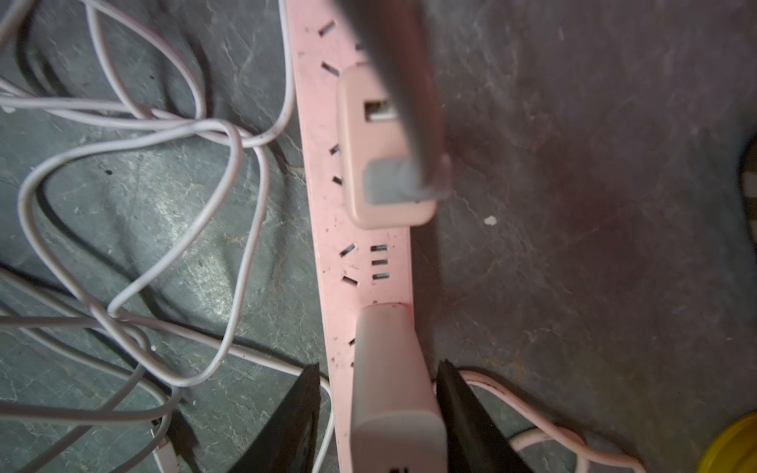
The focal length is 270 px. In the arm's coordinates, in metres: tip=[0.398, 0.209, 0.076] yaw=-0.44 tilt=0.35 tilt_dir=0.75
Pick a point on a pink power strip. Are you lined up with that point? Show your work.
Pink power strip: pixel (361, 258)
Where the gripper would land: (375, 383)
Offset right in the image ~ -0.002 m
Offset up in the image ~ 0.035 m
Image right, in the arm's axes = (cos(yaw), sin(yaw)) = (cos(-0.44), sin(-0.44)) = (0.905, -0.426)
Image up, in the arm's axes = (-sin(yaw), cos(yaw)) = (0.426, 0.905)
Move = offset right * image right + offset up * image up = -0.002 * (0.905, -0.426) + 0.035 * (0.426, 0.905) = (0.013, 0.033) m
New position = tip + move = (0.398, 0.209) + (0.013, 0.033) = (0.411, 0.242) m
Distance to move = sqrt(0.013**2 + 0.033**2) = 0.035 m
Lined up (within 0.02 m)? 0.035 >= 0.02, so no
